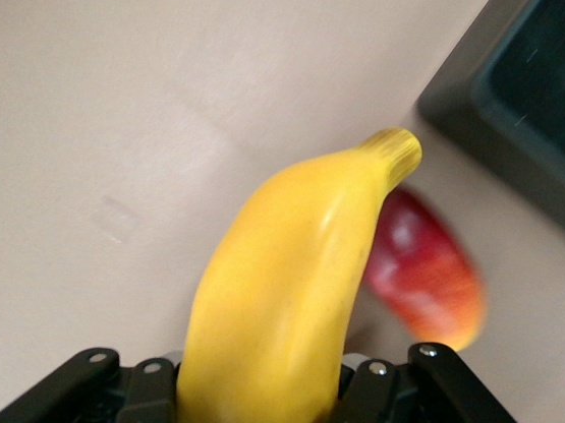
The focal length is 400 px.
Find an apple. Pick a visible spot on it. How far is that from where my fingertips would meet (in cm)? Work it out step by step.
Where the fingertips would meet: at (263, 332), depth ~ 16.4 cm
Apple: at (419, 270), depth ~ 23.5 cm
Ahead = object depth - fingertip depth = 23.5 - 16.4 = 7.1 cm
Right of the fingertips ~ 8.9 cm
Down from the fingertips ~ -1.0 cm
Total distance = sqrt(ahead**2 + right**2 + down**2) = sqrt(7.1**2 + 8.9**2 + (-1.0)**2) = 11.4 cm
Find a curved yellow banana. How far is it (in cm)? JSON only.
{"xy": [279, 285], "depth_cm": 10.4}
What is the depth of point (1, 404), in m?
0.270
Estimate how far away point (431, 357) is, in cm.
10.4
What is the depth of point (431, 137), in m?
0.285
